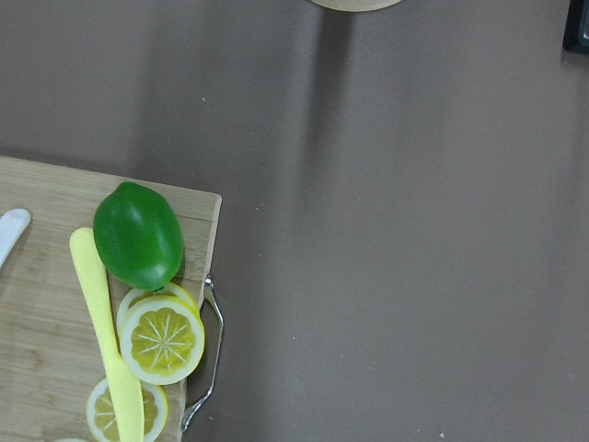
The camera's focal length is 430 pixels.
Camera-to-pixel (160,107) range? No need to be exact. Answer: 32 centimetres
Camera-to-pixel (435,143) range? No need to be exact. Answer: 32 centimetres
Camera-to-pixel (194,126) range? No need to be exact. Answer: 32 centimetres
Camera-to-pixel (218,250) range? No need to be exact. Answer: 32 centimetres
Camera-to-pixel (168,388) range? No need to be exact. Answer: 31 centimetres
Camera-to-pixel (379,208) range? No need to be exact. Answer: 32 centimetres
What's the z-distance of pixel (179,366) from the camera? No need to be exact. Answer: 29 centimetres
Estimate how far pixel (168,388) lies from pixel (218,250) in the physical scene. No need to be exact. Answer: 11 centimetres
